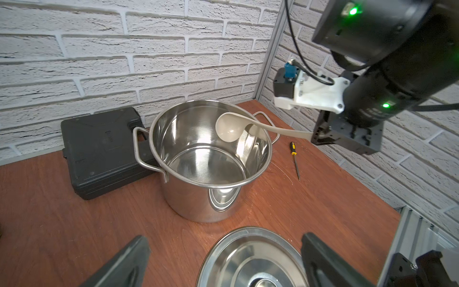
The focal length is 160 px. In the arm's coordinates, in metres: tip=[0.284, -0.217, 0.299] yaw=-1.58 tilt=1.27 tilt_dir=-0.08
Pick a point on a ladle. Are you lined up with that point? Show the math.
Ladle: pixel (227, 126)
Spot straight below the gripper: below the picture
Gap right in the picture ≈ 0.042 m
Gap up in the picture ≈ 0.328 m
Picture right, in the arm's axes = (cos(yaw), sin(yaw)) = (cos(-1.58), sin(-1.58)) = (-0.009, -1.000)
Picture up, in the arm's axes = (-sin(yaw), cos(yaw)) = (1.000, -0.009)
Move = gap right × picture right + gap up × picture up = 0.042 × (-0.009, -1.000) + 0.328 × (1.000, -0.009) = (0.328, -0.045) m
Target = tip + move = (0.284, -0.217) + (0.328, -0.045) = (0.612, -0.262) m
Length of the move = √(0.328² + (-0.045)²) = 0.331 m
Lined up (within 0.02 m)? 0.331 ≥ 0.02, so no
